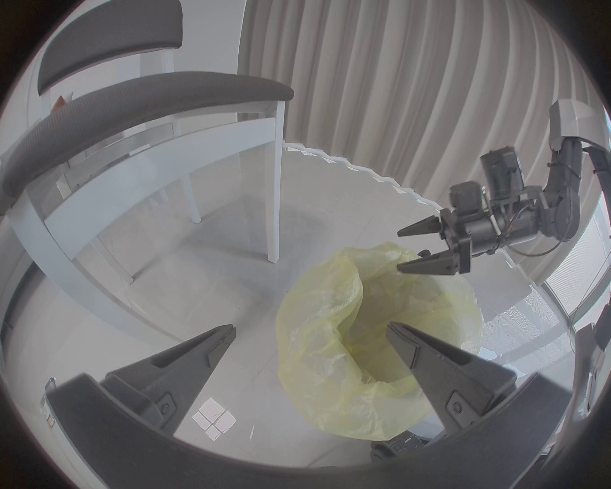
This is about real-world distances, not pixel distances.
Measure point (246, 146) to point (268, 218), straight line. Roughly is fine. 20 cm
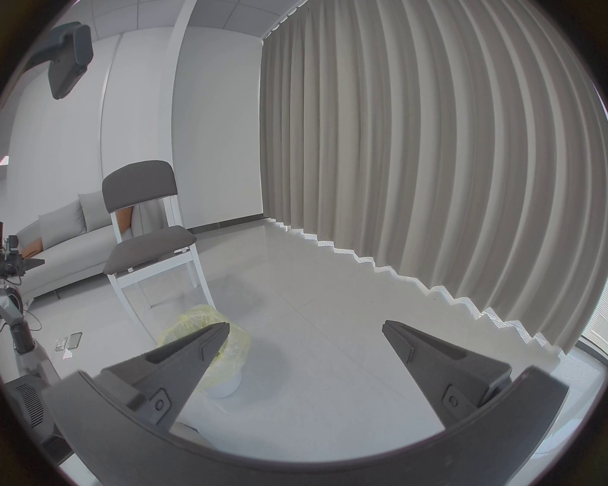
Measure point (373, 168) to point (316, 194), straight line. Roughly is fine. 66 cm
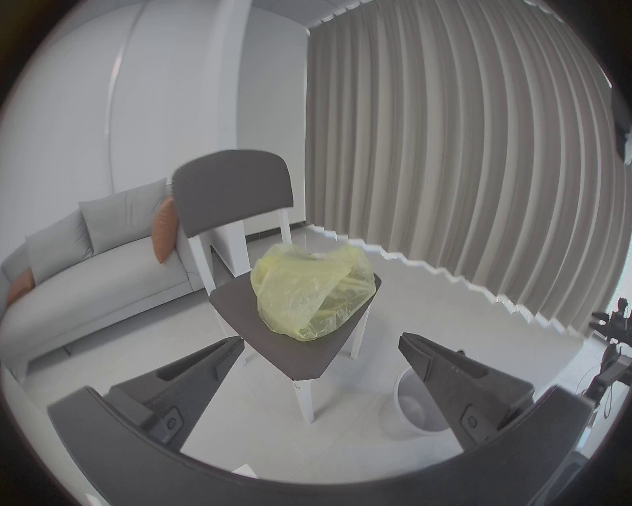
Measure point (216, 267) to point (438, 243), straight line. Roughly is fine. 192 cm
